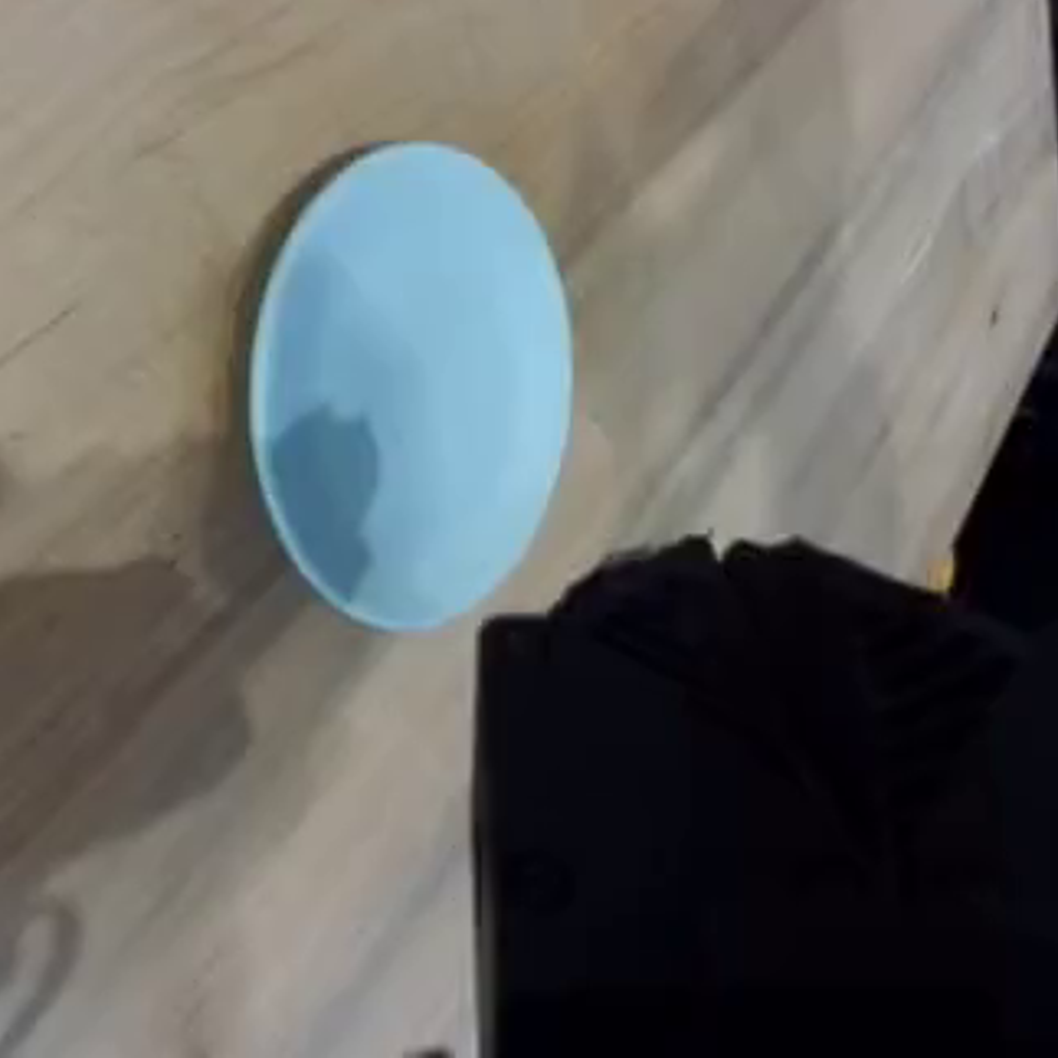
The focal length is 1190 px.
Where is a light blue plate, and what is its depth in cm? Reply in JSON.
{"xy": [414, 322], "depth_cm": 27.9}
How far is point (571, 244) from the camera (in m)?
0.34
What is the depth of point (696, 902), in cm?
12.1
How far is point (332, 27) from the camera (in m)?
0.26
